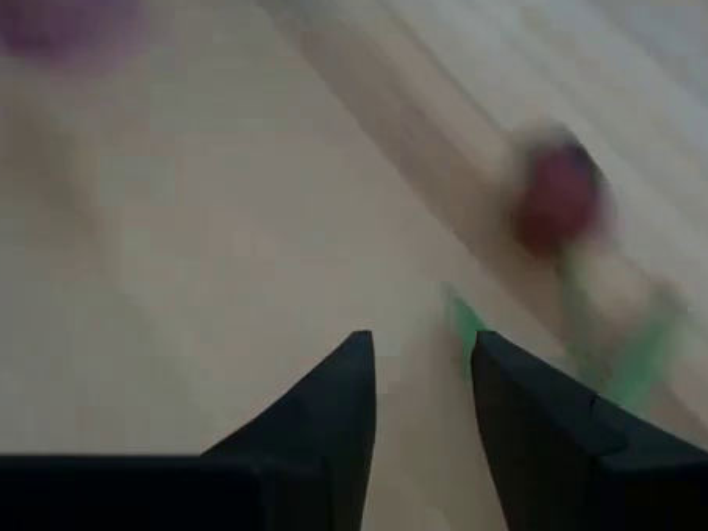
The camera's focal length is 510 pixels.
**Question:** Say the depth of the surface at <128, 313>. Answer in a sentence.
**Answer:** I'd estimate 189 millimeters.

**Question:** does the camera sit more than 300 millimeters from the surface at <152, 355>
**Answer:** no

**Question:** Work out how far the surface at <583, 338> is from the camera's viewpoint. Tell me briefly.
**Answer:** Somewhere near 182 millimeters.

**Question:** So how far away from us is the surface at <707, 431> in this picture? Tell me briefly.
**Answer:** 167 millimeters, roughly.

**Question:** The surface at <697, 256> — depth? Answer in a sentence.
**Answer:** Its depth is about 195 millimeters.

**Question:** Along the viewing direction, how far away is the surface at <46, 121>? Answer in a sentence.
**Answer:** It's 228 millimeters away.

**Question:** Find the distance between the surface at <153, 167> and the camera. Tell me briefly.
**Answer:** 216 millimeters, roughly.

